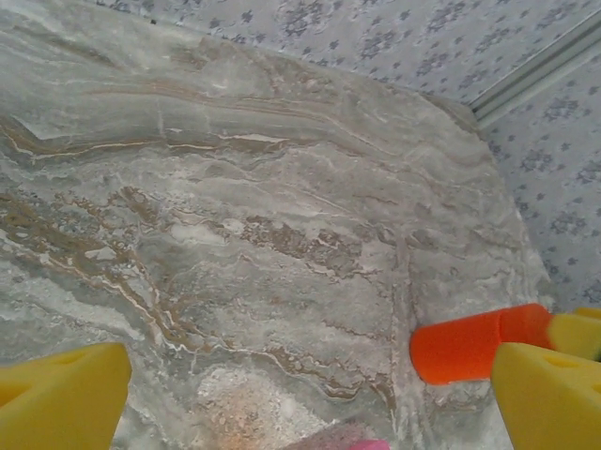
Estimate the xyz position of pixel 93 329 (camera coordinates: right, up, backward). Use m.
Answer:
(-0.120, -0.059, -0.208)

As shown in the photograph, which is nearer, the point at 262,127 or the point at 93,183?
the point at 93,183

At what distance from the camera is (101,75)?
27.1 centimetres

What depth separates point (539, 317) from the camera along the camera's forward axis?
26.8 cm

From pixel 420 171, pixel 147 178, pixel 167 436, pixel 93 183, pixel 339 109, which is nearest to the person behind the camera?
pixel 167 436

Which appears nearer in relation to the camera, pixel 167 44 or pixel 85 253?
pixel 85 253

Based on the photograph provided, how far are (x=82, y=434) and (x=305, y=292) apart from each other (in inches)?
8.97

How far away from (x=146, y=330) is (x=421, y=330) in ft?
0.778

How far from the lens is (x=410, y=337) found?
1.122 feet

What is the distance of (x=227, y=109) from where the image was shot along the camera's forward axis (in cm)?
32.7

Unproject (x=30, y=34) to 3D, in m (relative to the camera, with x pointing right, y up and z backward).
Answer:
(-0.191, 0.133, -0.254)

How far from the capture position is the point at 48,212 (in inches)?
8.57

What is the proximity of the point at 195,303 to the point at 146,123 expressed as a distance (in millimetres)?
141

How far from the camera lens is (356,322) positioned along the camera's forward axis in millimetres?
314

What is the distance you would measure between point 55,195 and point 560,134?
680 mm

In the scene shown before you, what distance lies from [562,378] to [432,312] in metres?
0.316

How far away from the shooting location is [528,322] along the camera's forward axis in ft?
0.868

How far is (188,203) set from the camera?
0.270 meters

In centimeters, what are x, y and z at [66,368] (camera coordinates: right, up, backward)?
(-4.7, -2.8, -7.2)

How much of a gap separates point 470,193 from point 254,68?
0.334 metres

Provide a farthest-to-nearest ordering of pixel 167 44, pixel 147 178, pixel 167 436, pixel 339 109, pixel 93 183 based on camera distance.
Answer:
pixel 339 109, pixel 167 44, pixel 147 178, pixel 93 183, pixel 167 436

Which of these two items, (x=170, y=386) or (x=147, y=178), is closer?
(x=170, y=386)

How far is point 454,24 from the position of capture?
46.4cm
